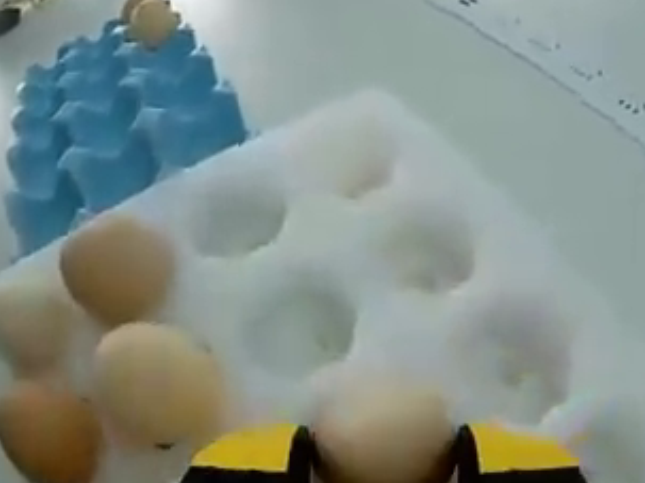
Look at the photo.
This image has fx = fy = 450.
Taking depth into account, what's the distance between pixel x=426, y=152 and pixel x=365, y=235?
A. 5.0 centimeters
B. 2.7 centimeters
A.
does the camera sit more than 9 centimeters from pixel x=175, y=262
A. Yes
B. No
A.
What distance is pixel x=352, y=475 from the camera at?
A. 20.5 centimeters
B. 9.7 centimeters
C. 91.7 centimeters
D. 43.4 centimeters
B.
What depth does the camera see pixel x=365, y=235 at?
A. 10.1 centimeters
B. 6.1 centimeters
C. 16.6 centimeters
C.
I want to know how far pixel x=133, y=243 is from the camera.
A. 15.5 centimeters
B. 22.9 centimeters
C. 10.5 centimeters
A.
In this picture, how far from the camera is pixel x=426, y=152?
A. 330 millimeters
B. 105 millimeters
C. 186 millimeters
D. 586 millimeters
C.
